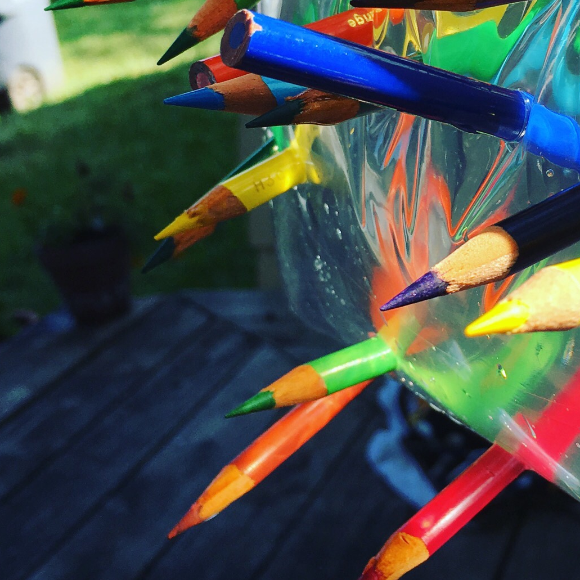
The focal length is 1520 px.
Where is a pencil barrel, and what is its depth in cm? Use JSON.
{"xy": [373, 77], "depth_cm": 20.0}
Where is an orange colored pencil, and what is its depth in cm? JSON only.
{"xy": [265, 455], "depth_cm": 26.0}
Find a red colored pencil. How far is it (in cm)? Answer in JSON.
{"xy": [526, 456], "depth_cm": 25.3}
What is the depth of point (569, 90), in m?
0.22
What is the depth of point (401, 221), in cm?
26.0
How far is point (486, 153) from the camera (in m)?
0.24
